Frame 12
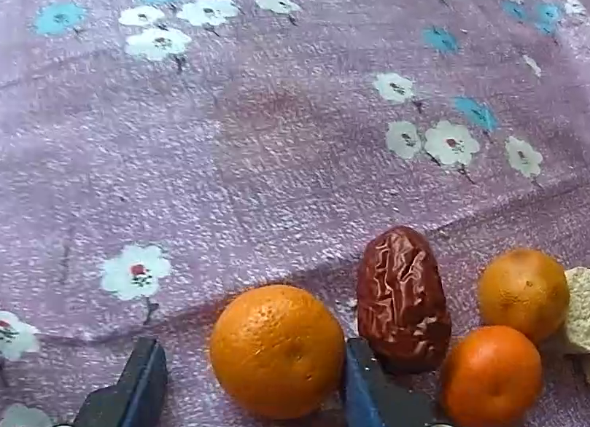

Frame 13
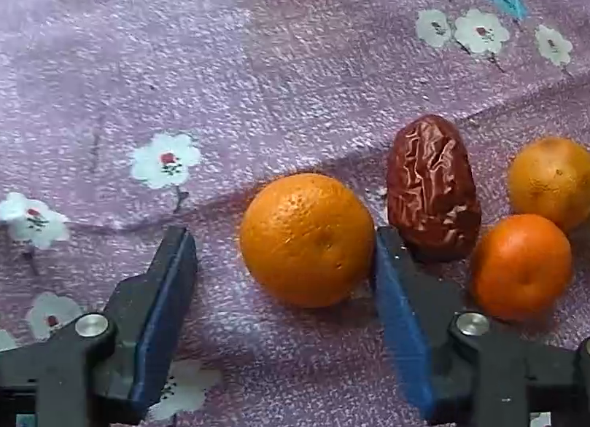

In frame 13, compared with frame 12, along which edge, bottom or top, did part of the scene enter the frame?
bottom
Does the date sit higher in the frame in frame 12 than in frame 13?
no
